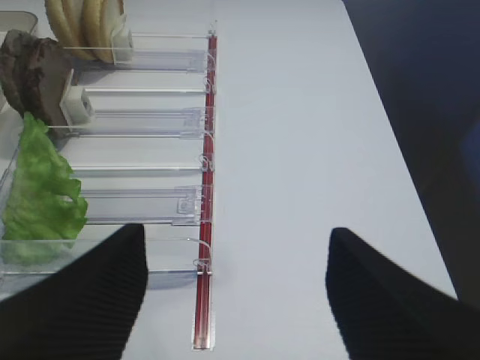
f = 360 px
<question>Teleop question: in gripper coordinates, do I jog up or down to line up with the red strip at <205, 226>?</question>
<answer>Down</answer>
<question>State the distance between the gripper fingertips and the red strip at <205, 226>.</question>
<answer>About 15.4 cm</answer>
